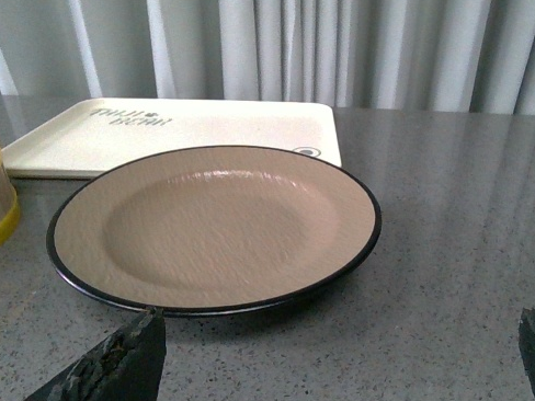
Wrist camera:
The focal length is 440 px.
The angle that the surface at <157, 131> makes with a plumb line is 89°.
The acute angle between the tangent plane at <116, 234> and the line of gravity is 56°.
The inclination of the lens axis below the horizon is 27°.
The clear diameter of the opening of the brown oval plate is 7.9 inches.
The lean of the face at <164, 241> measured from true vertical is 79°.
